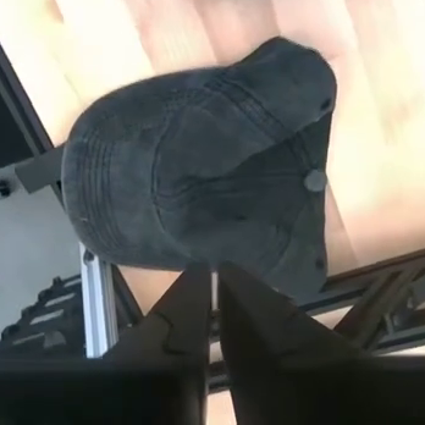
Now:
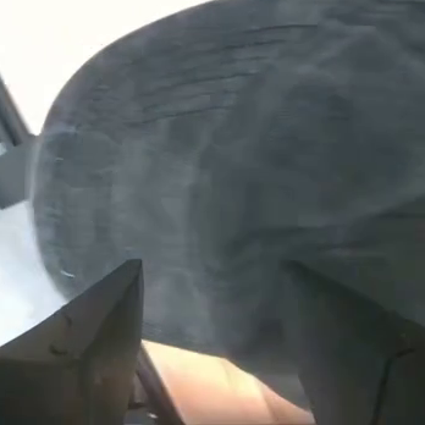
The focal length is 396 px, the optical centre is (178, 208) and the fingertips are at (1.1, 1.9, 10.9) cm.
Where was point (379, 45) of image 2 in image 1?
[222, 100]
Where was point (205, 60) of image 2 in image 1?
[155, 104]
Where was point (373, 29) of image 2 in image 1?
[220, 93]
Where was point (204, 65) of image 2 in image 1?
[154, 107]
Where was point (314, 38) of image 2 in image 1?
[201, 95]
